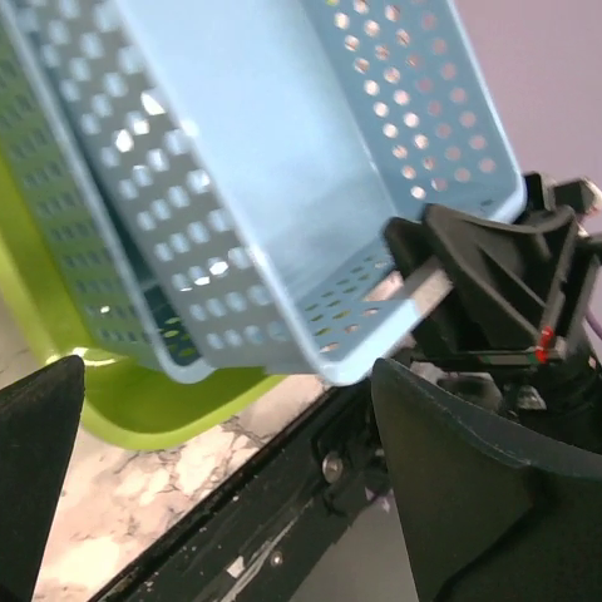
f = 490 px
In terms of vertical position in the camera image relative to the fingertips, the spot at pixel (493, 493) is further down.
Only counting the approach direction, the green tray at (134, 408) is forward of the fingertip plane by 0.05m.
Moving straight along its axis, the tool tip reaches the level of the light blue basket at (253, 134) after 0.18m.
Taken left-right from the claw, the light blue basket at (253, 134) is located 0.01m right.
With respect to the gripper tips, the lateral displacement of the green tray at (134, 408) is 0.06m left.
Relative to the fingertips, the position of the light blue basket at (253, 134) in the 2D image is higher.
